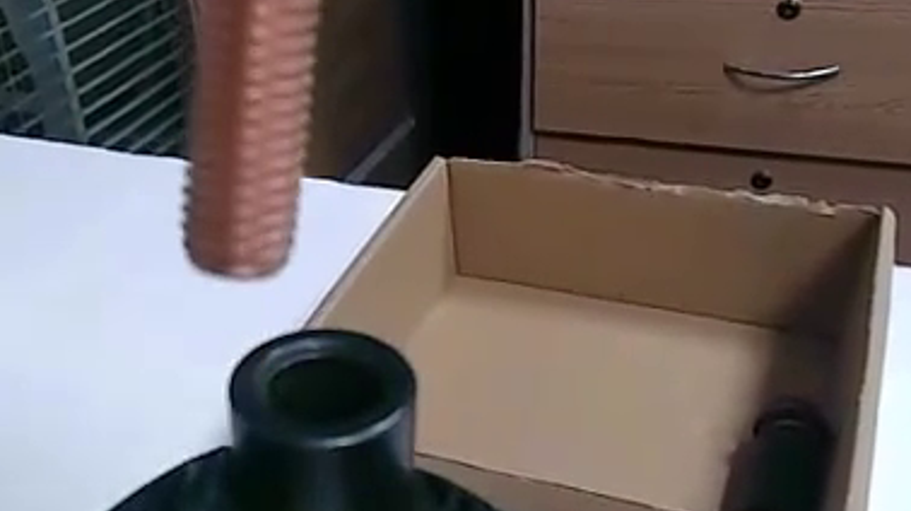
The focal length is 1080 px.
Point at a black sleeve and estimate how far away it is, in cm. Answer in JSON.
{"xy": [324, 500], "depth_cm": 11.5}
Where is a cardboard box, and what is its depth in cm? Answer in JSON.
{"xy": [649, 394], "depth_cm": 35.8}
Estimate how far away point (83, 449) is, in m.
0.358
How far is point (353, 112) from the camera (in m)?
1.421
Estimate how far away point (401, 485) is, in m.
0.121
